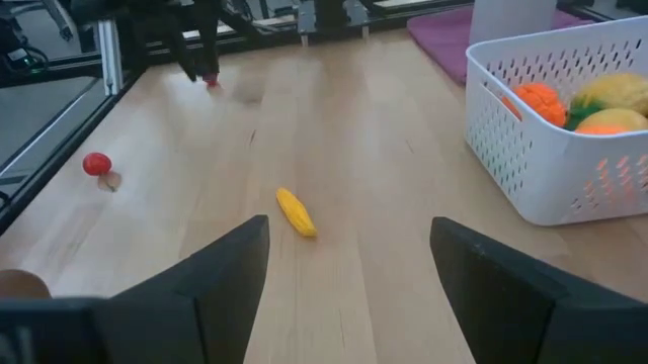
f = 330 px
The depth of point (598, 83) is 28.8 centimeters.
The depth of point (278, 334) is 20.5 centimeters.
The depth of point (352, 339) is 19.7 centimeters.
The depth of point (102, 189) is 33.9 centimeters.
